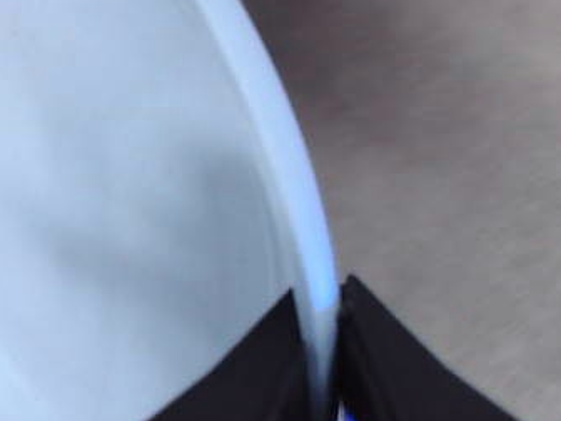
- lens-to-point at [520, 94] distance: 29 centimeters
- lens-to-point at [254, 271] distance: 15 centimeters
- lens-to-point at [333, 94] distance: 31 centimeters
